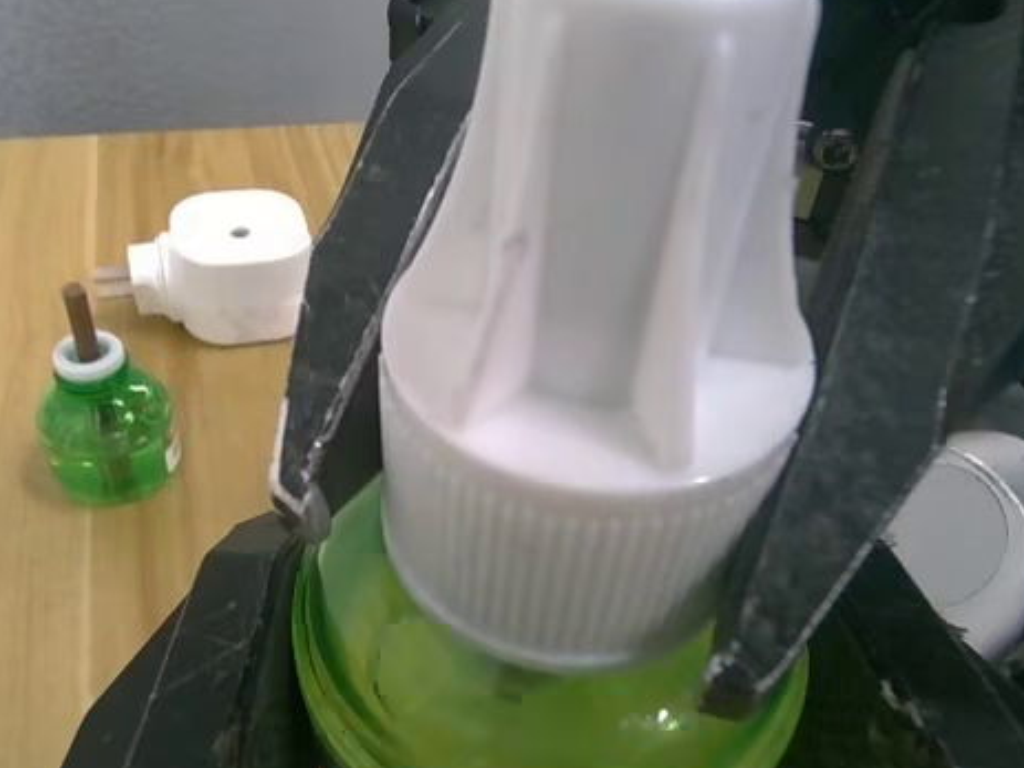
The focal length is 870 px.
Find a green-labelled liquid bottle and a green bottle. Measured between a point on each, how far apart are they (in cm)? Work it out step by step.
Green-labelled liquid bottle: at (596, 379), depth ≈ 5.3 cm
Green bottle: at (105, 414), depth ≈ 26.3 cm
Offset across the image ≈ 11.3 cm
Depth offset = 26.3 − 5.3 = 21.0 cm
Total distance = √(offset across the image² + depth offset²) = √(11.3² + 21.0²) = 23.8 cm
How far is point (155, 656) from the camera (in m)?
0.07
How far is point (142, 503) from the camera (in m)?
0.29
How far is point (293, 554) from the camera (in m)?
0.07
